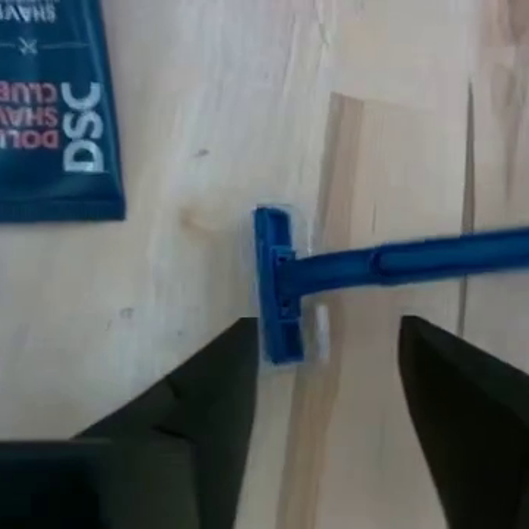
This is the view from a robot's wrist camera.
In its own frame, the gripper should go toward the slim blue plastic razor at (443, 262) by 2.2 cm to the right and 1.9 cm up.
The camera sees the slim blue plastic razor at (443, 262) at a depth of 10.6 cm.
